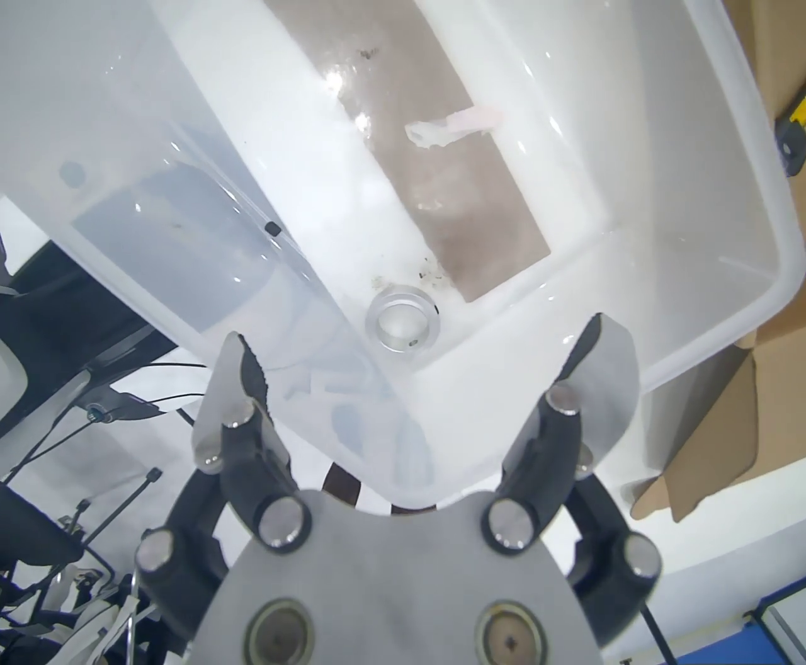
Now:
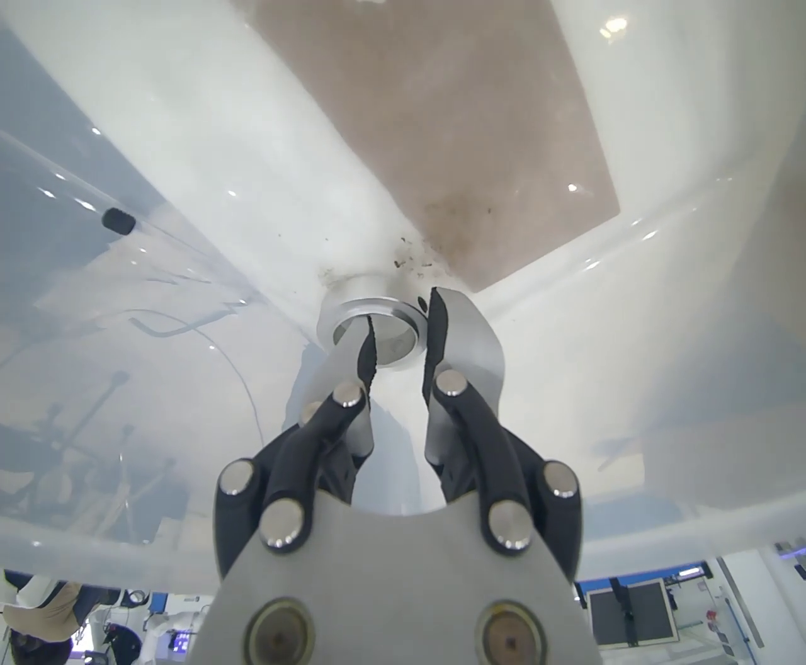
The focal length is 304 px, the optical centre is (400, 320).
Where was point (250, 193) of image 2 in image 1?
[348, 229]
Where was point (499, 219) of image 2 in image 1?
[480, 251]
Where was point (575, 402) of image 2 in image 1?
hidden
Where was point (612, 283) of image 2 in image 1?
[560, 300]
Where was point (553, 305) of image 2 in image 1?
[523, 315]
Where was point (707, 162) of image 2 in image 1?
[595, 220]
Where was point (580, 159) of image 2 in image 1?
[520, 219]
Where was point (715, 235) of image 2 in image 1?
[621, 267]
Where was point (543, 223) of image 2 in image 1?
[506, 255]
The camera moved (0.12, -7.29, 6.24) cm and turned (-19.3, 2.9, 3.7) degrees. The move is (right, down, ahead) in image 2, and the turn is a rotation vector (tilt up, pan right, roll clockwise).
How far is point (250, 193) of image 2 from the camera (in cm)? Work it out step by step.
Match in image 1: (348, 229)
Lens distortion: small
With the camera's turn undone = (348, 229) rotated by (19.3, -2.9, -3.7) degrees = (310, 103)
Parallax in y = 103 - 193 = -90 px
Pixels from centre = 103 - 320 = -217 px
Depth = (focal length × move down - pixels from centre × move ahead) / parallax = (304 × (-7.29) - (-217) × 6.24) / (-90) = (-2216.16 - (-1354.08)) / (-90) = -862.08 / (-90) = 9.6 cm
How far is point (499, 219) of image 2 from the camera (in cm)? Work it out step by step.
Match in image 1: (480, 251)
Lens distortion: small
With the camera's turn undone = (480, 251) rotated by (19.3, -2.9, -3.7) degrees = (466, 126)
Parallax in y = 126 - 219 = -93 px
Pixels from centre = 126 - 320 = -194 px
Depth = (focal length × move down - pixels from centre × move ahead) / parallax = (304 × (-7.29) - (-194) × 6.24) / (-93) = (-2216.16 - (-1210.56)) / (-93) = -1005.6 / (-93) = 10.8 cm
